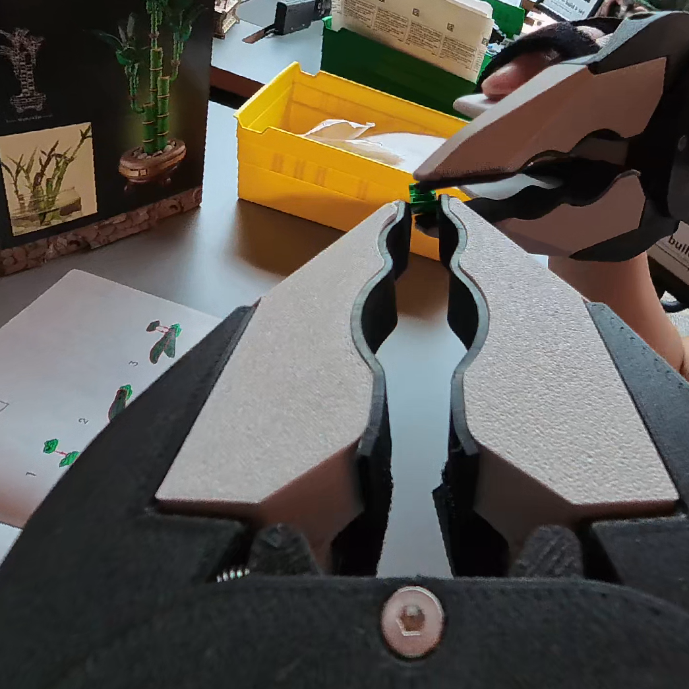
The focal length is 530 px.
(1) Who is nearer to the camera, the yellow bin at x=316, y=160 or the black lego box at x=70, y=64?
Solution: the black lego box
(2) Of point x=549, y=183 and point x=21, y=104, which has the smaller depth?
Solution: point x=549, y=183
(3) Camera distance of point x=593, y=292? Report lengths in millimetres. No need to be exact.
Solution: ~327 mm
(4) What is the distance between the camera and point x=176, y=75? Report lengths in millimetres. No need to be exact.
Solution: ~450 mm
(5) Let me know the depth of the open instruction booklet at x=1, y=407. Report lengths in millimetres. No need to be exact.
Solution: ~387 mm
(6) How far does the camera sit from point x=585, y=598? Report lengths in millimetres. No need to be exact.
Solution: ~54 mm
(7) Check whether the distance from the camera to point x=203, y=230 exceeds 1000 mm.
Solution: no
